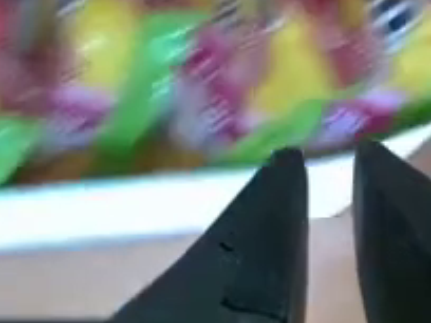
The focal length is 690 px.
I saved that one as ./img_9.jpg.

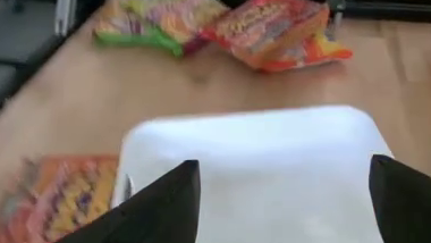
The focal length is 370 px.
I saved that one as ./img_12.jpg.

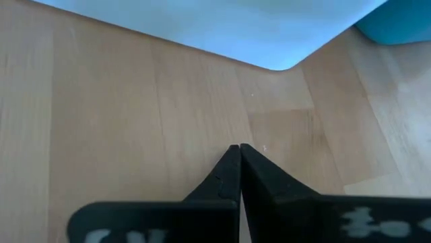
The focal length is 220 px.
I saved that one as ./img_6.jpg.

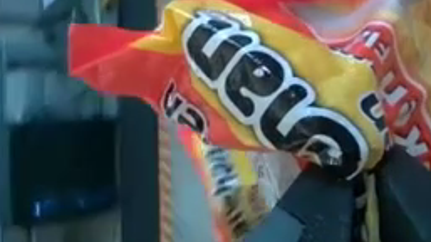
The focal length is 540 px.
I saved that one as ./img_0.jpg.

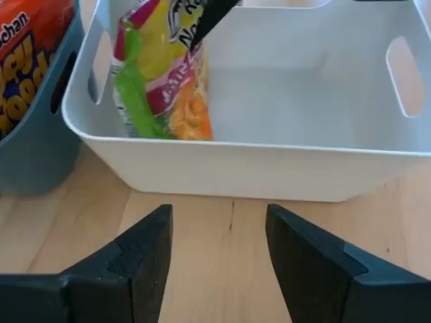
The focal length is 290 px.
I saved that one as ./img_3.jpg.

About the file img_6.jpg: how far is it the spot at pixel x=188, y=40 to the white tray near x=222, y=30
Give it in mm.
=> Approx. 20 mm.
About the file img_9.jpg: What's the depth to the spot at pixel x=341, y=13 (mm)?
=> Approx. 173 mm.
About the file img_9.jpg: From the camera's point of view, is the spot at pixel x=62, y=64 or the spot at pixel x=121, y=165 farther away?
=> The spot at pixel x=121, y=165.
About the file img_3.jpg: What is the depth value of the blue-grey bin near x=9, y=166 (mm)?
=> Approx. 149 mm.
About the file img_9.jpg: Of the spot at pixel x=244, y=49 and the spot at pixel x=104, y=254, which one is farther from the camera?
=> The spot at pixel x=104, y=254.
